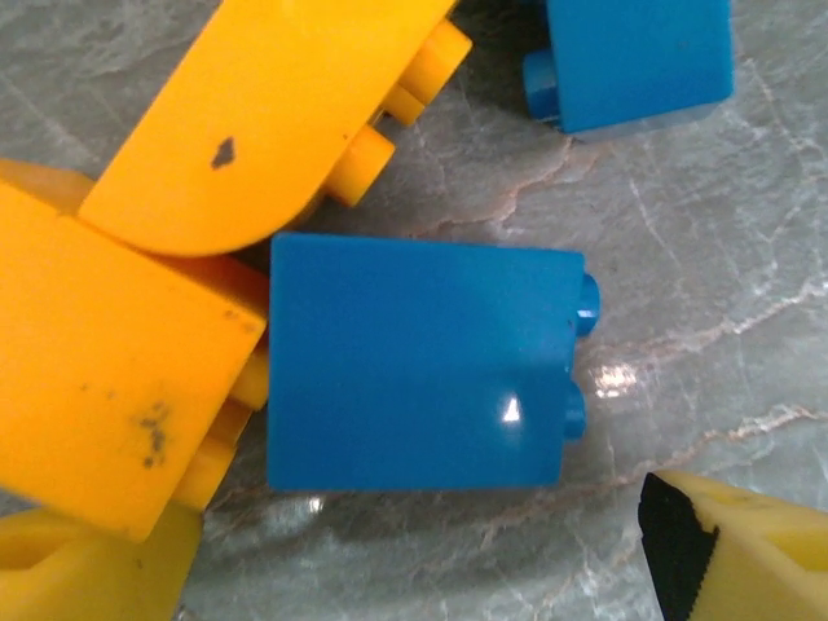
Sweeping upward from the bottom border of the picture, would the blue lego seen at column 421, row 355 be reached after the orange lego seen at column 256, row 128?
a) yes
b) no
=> b) no
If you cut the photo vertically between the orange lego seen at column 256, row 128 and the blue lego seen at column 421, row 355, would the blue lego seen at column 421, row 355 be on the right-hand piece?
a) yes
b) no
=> a) yes
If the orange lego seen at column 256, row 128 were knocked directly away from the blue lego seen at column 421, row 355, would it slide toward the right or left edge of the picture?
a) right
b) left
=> b) left
